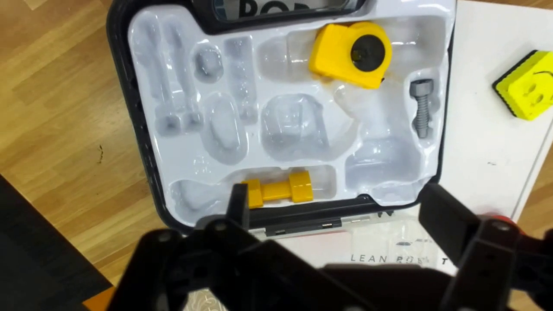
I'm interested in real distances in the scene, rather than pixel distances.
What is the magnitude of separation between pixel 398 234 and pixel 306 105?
20.8 centimetres

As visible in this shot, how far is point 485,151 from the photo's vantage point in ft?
1.18

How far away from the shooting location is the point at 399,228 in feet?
1.28

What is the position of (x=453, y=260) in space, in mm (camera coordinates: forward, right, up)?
(133, 74, -43)

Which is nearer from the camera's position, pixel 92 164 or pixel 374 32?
pixel 374 32

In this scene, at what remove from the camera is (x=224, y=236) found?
0.11 meters

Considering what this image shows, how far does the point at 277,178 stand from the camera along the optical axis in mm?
313

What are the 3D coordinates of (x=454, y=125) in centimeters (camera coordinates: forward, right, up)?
(34.7, 19.4, 3.5)

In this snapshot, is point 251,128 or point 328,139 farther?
point 328,139

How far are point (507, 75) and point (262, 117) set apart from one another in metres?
0.26

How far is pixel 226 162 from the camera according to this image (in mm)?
299

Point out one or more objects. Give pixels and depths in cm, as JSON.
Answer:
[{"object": "chunky tape measure", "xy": [333, 55], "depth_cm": 27.1}, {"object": "white moulded tray", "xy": [337, 125], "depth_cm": 30.6}]

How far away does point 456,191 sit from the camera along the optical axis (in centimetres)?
38.0

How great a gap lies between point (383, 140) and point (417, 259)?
18.3 cm

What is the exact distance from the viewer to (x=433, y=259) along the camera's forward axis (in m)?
0.41

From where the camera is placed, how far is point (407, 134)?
0.30 metres

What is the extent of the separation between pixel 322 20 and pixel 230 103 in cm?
10.5
